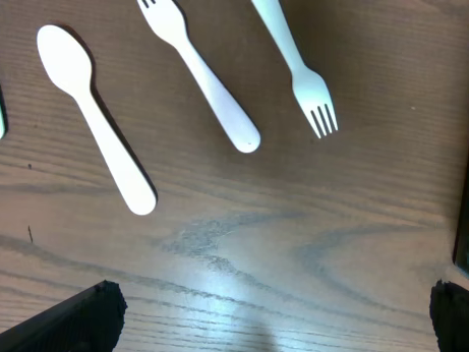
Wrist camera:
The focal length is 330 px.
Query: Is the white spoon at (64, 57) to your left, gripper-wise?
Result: yep
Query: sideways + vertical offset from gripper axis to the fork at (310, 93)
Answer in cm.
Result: right: 2.9 cm; up: 2.1 cm
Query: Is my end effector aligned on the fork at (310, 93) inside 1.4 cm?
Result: nope
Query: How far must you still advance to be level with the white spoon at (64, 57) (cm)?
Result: 20.5 cm
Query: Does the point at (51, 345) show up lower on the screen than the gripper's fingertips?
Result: yep
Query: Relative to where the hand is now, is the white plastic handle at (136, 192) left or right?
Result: left
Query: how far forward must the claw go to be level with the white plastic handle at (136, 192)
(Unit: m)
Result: 0.163 m
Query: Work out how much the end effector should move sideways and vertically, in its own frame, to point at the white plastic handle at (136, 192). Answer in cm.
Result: left: 11.0 cm; down: 5.0 cm
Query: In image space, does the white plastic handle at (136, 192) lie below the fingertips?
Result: nope
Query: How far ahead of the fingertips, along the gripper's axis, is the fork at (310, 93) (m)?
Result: 0.197 m
